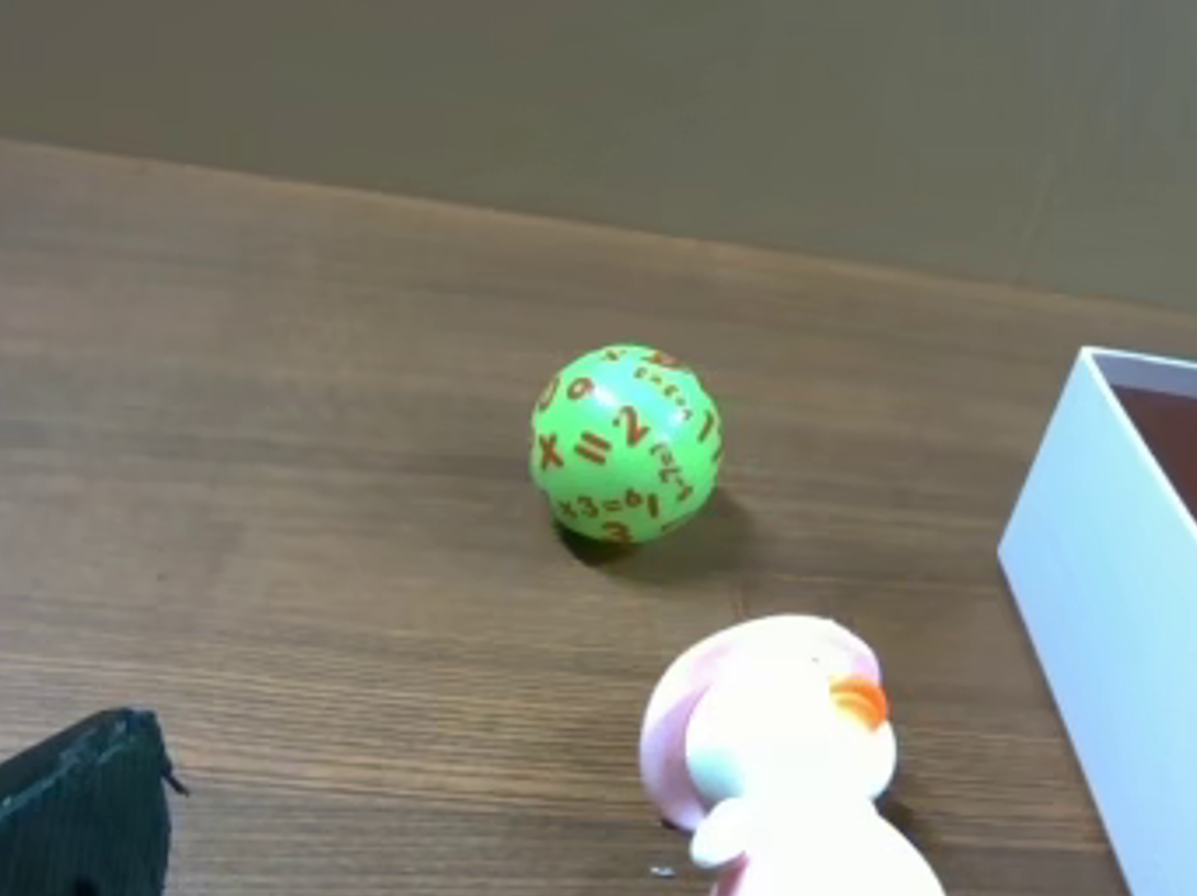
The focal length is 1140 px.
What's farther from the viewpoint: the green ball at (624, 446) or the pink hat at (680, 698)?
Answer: The green ball
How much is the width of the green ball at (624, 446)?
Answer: 6.1 cm
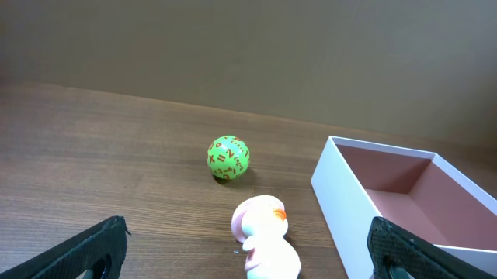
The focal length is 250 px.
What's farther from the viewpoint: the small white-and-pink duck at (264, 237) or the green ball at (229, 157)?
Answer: The green ball
